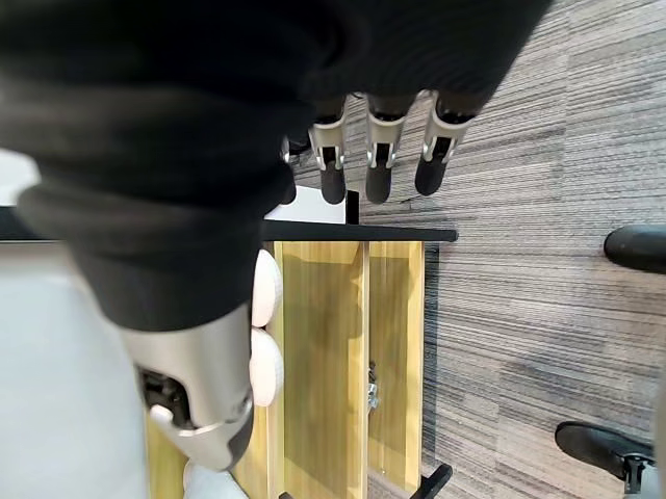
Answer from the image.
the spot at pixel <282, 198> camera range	68 mm.
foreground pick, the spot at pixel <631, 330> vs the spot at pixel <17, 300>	The spot at pixel <17, 300>.
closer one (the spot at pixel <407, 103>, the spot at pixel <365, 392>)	The spot at pixel <407, 103>.
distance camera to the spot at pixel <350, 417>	505 mm.
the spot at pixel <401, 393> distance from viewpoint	652 mm.
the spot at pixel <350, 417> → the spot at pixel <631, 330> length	441 mm.
